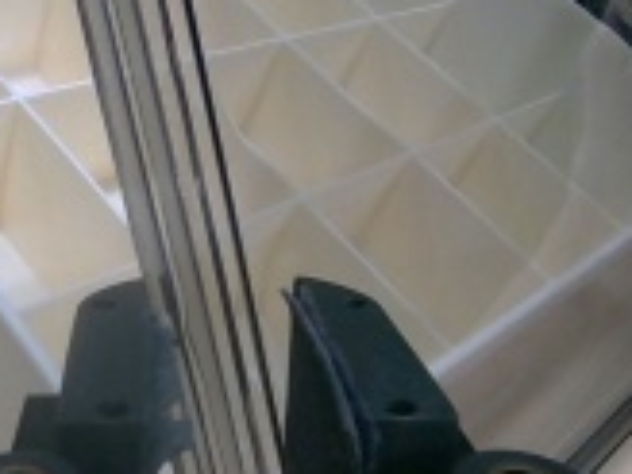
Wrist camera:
the spot at x=448, y=202 depth (from camera):
28.8 cm
far object the spot at x=5, y=240 vs the spot at x=491, y=17:
The spot at x=491, y=17
range delta the spot at x=260, y=21 minus the spot at x=32, y=132:
9.9 cm
the spot at x=341, y=55 depth estimate:
34.5 cm
the spot at x=306, y=352 depth:
9.6 cm
